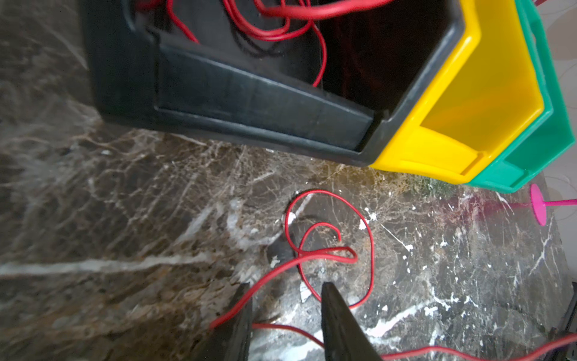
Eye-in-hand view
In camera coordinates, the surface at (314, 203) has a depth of 5.1 inches.
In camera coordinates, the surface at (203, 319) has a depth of 3.5 inches.
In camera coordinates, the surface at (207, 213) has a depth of 3.8 inches.
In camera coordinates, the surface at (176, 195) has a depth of 3.6 inches.
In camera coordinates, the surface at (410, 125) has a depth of 4.1 inches.
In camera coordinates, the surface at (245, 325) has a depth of 3.2 inches.
